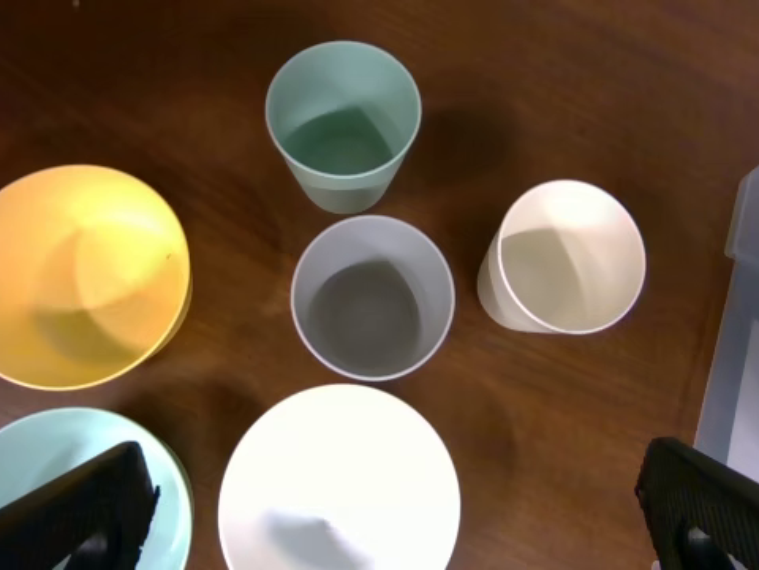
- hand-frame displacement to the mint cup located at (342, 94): Left: 0.034 m, up: 0.041 m, forward: 0.245 m.
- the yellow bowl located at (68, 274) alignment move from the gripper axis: Left: 0.199 m, down: 0.056 m.
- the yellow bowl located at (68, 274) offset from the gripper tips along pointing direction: 0.205 m.
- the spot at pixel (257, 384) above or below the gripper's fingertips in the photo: Above.
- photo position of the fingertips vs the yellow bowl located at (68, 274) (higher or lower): Lower.
